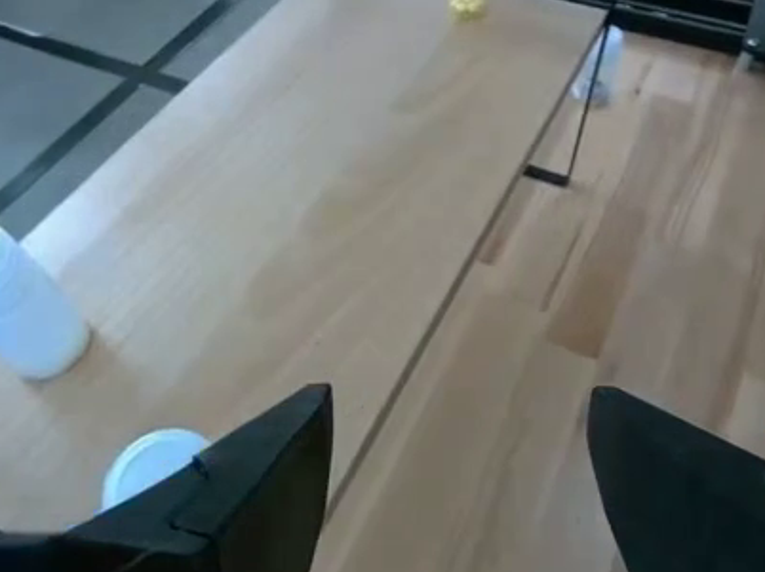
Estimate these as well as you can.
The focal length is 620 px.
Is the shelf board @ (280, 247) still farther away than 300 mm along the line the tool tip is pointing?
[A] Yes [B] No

B

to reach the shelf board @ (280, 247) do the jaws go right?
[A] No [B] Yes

A

